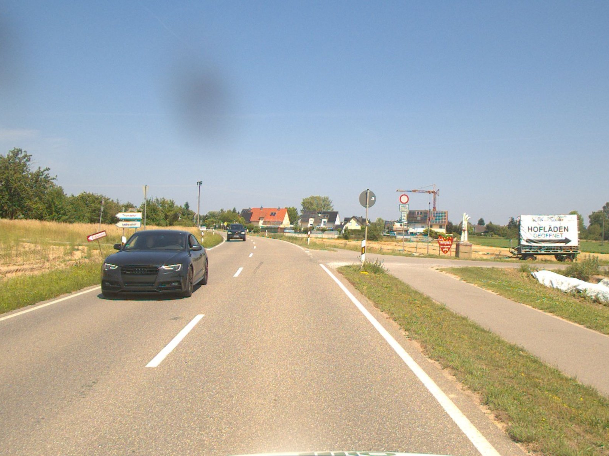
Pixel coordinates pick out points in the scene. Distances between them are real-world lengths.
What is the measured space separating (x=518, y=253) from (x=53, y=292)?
33.0 m

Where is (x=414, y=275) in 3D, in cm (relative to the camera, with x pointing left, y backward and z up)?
(-397, -2217, -163)

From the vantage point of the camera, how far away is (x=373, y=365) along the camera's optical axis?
6801mm

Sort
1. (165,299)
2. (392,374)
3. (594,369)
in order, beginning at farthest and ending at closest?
(165,299), (594,369), (392,374)

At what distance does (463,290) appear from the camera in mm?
17666

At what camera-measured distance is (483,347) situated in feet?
27.1

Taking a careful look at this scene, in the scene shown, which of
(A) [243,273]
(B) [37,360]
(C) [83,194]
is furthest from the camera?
(C) [83,194]

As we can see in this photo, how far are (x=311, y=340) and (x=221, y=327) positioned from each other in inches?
67.7

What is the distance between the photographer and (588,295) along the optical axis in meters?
19.5

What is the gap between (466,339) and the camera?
871cm

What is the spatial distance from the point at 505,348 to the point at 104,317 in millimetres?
6249

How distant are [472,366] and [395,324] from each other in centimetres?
324

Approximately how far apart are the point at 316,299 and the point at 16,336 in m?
6.27

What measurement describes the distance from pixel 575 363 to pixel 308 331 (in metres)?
3.68

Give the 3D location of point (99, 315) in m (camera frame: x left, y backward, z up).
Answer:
(3.43, -10.35, -1.40)

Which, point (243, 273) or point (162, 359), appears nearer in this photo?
point (162, 359)

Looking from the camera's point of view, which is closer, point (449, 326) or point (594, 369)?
point (594, 369)

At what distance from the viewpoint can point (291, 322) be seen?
32.2 feet

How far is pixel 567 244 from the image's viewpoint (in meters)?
38.7

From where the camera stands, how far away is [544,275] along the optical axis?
24.0m

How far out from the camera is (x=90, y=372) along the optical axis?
20.9ft

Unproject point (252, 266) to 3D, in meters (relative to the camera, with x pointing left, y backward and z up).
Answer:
(1.93, -22.79, -1.38)
